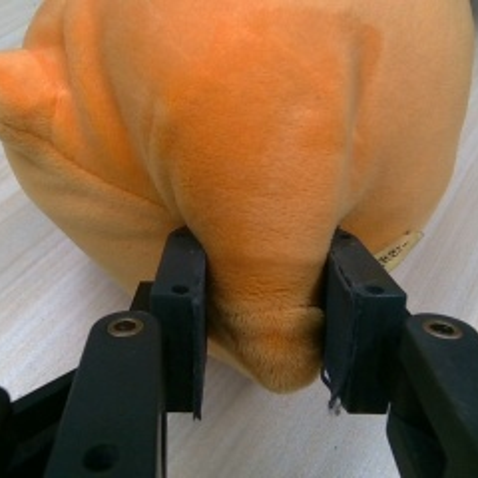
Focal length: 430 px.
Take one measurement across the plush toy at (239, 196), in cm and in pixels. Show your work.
True size: about 10.4 cm
Edge pixels: (28, 196), (441, 196)
Size in the image = 441 - 28 = 413 px
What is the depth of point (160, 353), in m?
0.07
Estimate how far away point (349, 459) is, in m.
0.13
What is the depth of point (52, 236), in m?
0.17
